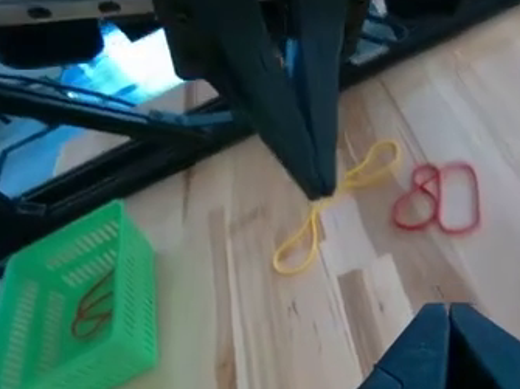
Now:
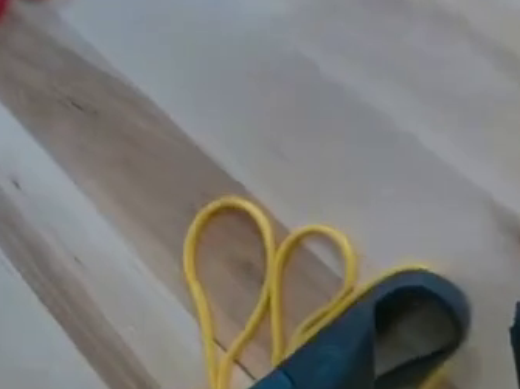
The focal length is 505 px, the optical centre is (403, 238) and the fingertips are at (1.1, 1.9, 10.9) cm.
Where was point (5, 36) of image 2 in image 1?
[417, 240]
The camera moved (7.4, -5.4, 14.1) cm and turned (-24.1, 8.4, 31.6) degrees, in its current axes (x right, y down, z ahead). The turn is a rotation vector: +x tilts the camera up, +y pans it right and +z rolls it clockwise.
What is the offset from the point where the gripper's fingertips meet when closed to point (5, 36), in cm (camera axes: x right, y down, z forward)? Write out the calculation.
In image 1: (417, 240)
Lens distortion: small
With the camera's turn undone = (417, 240) rotated by (24.1, -8.4, -31.6) degrees = (280, 38)
Disparity in x = 280 - 5 = 275 px
Pixels from centre = 280 - 403 = -123 px
Depth = (focal length * move right - pixels from centre * move ahead) / disparity = (505 * 7.4 - (-123) * 14.1) / 275 = (3737 - (-1734.3)) / 275 = 5471.3 / 275 = 19.9 cm
Right of the camera ~ -15.9 cm
Down from the camera ~ -8.1 cm
Offset = (right, down, depth) - fingertips = (-15.9, -8.1, 19.9) - (1.1, 1.9, 10.9) = (-17.0, -10.0, 9.0) cm
Between the fingers? no
